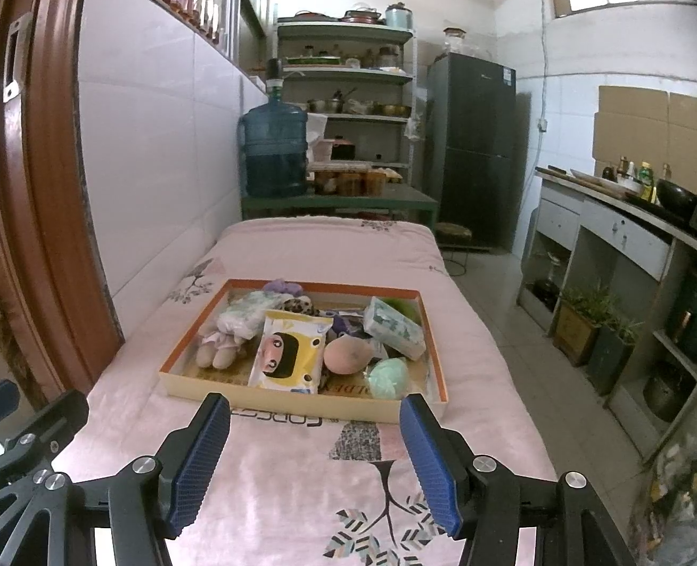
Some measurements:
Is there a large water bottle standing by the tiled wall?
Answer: Yes, a large blue water bottle stands on the green table by the wall.
Can you tell me which is farther away, the yellow wipes pack at pixel <289, 358> or the bed at pixel <269, 507>?
Answer: The yellow wipes pack
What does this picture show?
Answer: Two black grippers with blue ridged pads face a shallow box of soft items and packets on a pink patterned cloth, in a room with shelves, a dark fridge and a kitchen counter.
What distance separates the spot at pixel <493, 280> from the camera? Round it. Don't use digits.
Answer: Two hundred two centimetres
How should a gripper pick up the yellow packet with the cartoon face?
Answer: Grip it gently by its sides and lift it slowly so the soft packaging isn't crushed or torn.
